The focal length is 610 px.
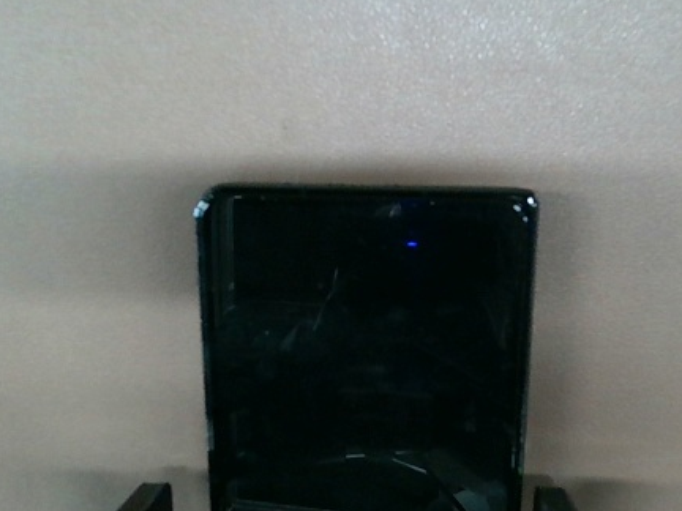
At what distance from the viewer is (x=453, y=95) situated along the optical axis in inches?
5.04

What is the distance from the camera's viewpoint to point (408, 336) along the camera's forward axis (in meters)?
0.127

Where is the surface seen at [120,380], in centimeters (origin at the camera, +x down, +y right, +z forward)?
(3.0, -5.3, 15.2)

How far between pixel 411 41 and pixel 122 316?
9.1 cm

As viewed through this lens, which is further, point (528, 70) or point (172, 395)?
point (172, 395)

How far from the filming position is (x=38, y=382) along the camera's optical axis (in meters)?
0.154

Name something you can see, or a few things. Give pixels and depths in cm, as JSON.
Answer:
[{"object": "long black slab", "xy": [370, 357], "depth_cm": 12.9}]

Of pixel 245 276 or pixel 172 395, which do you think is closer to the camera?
pixel 245 276

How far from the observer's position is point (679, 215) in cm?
12.7

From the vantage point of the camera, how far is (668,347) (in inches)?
5.23

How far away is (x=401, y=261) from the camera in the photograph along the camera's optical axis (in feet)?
0.409

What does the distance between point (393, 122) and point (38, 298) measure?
9.3 cm

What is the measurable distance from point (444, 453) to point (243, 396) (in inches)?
1.78

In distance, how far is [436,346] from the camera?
4.99 inches

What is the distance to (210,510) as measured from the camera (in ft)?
0.466

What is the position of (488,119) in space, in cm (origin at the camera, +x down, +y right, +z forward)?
(-2.9, 3.1, 12.8)

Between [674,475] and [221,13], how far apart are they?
0.484 feet
